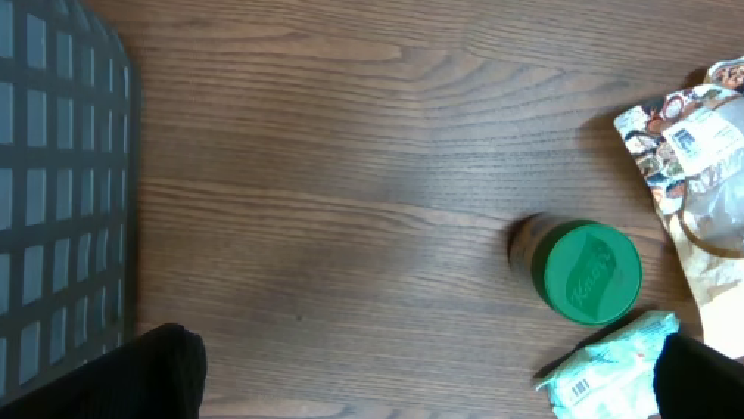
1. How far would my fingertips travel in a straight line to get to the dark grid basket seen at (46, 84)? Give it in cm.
Approximately 23.2 cm.
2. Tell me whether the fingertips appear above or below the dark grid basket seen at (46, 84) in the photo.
Below.
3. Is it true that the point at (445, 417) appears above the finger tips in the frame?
No.
